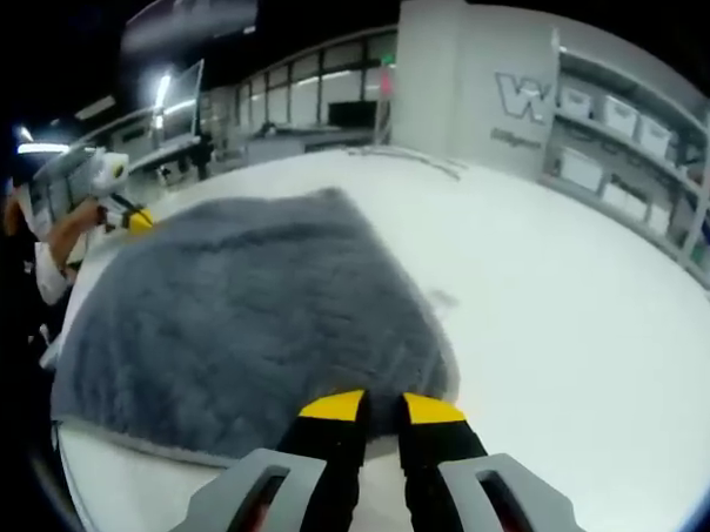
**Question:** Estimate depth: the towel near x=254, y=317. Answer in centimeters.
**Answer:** 14.7

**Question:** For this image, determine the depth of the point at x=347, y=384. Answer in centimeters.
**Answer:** 11.2

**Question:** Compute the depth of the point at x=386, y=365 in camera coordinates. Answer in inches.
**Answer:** 4.8

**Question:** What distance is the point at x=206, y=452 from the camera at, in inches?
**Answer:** 3.0

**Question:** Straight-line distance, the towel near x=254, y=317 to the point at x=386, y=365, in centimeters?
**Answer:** 8.6

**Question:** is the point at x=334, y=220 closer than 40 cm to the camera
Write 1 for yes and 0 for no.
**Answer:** 1

